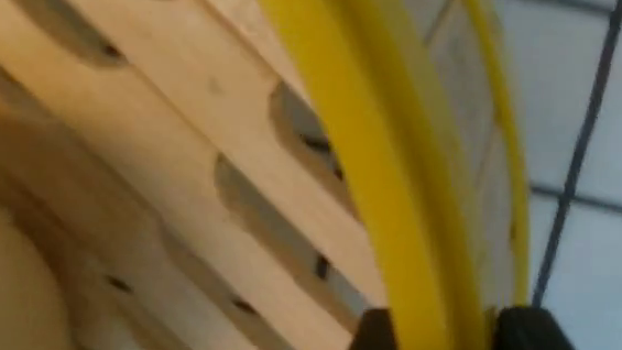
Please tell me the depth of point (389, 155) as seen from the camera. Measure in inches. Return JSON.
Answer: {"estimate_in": 3.1}
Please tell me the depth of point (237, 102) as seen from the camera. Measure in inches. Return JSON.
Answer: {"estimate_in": 5.4}
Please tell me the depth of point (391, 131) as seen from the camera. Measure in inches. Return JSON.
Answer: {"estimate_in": 3.0}
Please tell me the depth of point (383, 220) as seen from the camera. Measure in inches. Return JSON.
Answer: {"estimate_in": 3.2}
